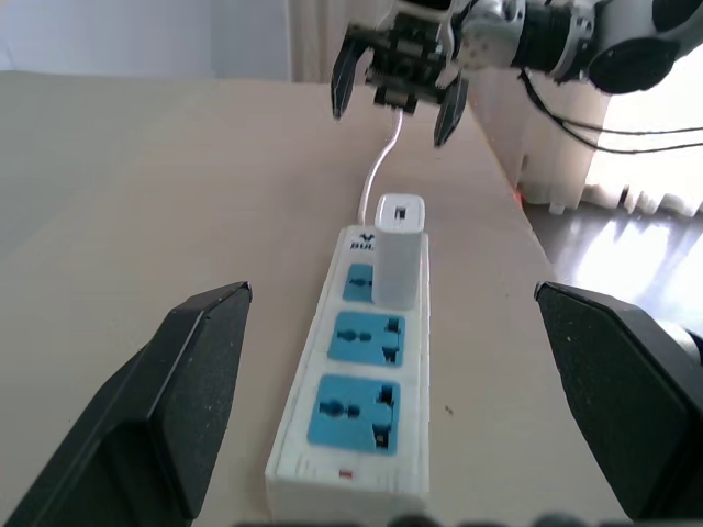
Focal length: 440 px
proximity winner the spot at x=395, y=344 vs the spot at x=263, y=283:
the spot at x=395, y=344
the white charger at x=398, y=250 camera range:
8.1 inches
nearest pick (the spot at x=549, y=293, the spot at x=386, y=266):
the spot at x=549, y=293
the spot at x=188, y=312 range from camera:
3.1 inches
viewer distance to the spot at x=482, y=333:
10.2 inches
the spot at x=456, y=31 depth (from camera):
13.4 inches
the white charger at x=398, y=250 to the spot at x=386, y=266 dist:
0.4 inches
